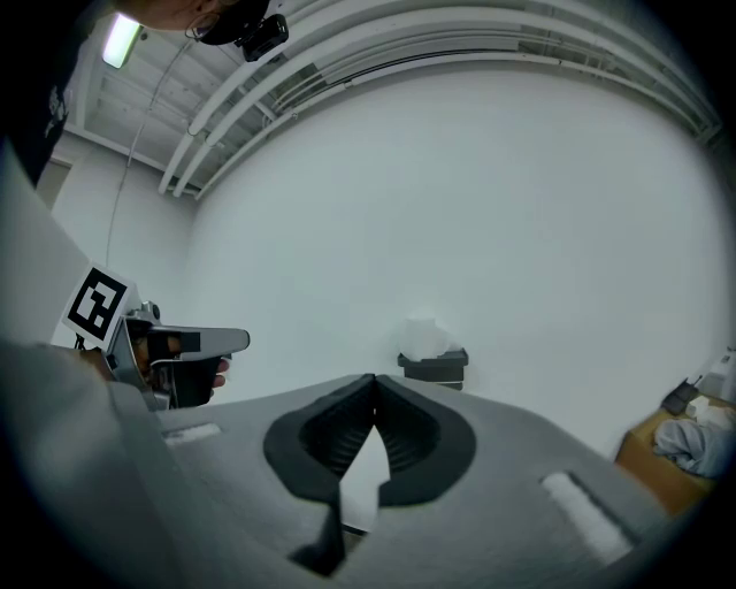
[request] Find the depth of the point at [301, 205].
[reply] That's 27.6 inches.
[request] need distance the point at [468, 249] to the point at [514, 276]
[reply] I get 5.9 inches.
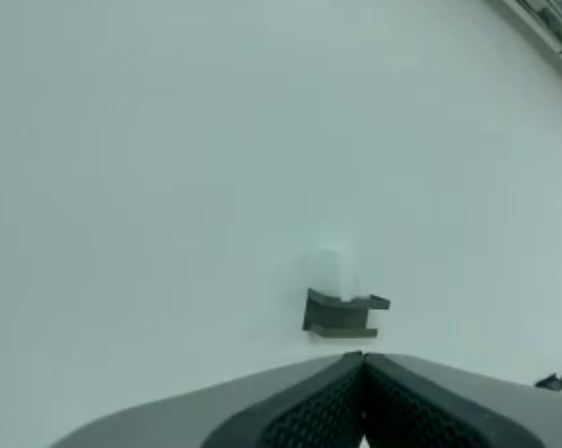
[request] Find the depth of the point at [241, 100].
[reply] That's 24.7 inches.
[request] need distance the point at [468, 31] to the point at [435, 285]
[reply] I get 40.4 inches.
